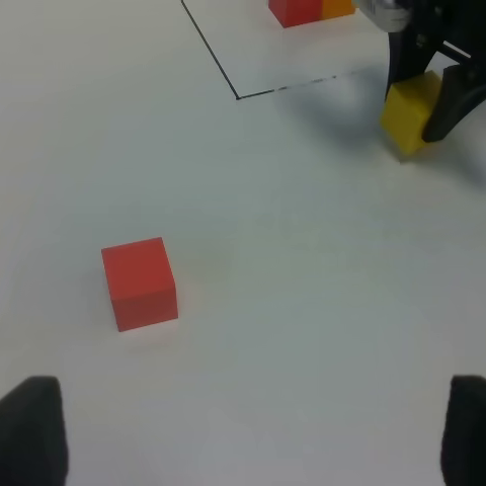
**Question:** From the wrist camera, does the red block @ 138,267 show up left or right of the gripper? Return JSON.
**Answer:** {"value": "left"}

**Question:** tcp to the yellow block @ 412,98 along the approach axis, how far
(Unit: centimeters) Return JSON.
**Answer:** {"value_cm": 36.6}

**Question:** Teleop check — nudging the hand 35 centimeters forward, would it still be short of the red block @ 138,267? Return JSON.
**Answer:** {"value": false}

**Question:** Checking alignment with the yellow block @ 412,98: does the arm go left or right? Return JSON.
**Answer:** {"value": "right"}

